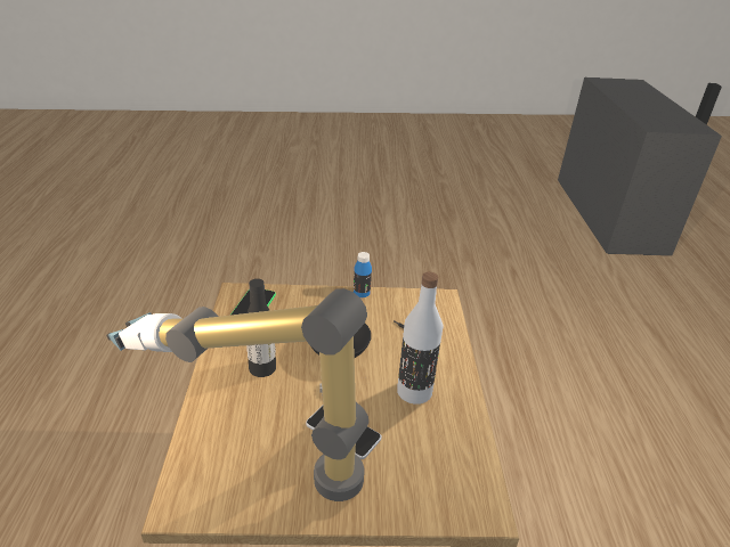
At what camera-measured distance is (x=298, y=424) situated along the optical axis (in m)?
1.16

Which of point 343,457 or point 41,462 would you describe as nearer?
point 343,457

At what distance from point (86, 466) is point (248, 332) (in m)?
1.19

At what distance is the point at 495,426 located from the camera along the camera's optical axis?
1.98 m

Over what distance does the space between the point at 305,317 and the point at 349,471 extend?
327mm

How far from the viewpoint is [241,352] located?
132.2 centimetres

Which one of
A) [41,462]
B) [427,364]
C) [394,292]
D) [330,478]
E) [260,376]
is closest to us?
[330,478]

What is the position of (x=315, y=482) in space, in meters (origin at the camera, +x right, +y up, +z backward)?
(-0.088, -0.372, -1.030)

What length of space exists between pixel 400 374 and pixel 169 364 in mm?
1247

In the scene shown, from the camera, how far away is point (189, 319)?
1.01 metres

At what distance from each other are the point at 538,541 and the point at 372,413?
0.81 meters

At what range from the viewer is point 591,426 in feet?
6.56

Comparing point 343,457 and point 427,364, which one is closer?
point 343,457

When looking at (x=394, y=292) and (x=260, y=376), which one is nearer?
(x=260, y=376)

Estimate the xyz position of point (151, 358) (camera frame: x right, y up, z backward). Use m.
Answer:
(-0.801, -0.318, -2.172)

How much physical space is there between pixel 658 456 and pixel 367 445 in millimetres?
1275

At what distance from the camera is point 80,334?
89.05 inches

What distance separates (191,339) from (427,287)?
429 mm

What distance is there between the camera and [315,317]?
814 mm

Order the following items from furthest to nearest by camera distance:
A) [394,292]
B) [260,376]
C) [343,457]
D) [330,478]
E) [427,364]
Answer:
[394,292]
[260,376]
[427,364]
[330,478]
[343,457]

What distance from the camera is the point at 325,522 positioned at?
987 mm

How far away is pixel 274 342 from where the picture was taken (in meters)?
0.91

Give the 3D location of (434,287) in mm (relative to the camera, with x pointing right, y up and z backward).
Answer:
(128, -26, -1078)
